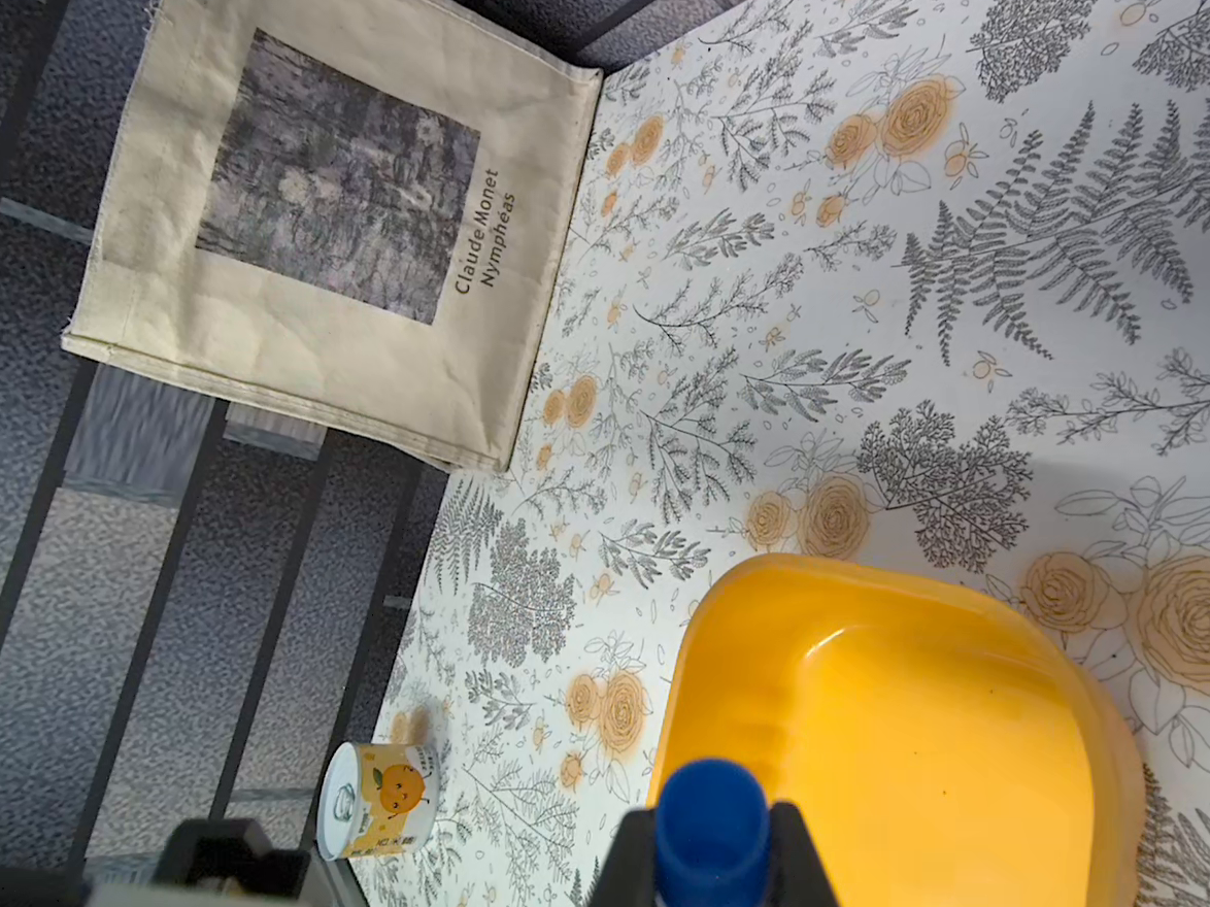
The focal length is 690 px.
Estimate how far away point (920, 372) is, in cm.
31.0
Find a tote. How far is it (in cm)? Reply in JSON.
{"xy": [351, 143], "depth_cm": 54.0}
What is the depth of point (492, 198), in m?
0.586
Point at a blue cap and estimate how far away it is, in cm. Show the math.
Pixel: (708, 804)
Edges: (656, 845), (769, 845)
Size in pixels = 769 - 656 = 113 px
Actual size ≈ 1.3 cm
Depth = focal length · actual size / size in pixels = 690 · 1.3 / 113 = 7.9 cm
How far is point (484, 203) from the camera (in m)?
0.583
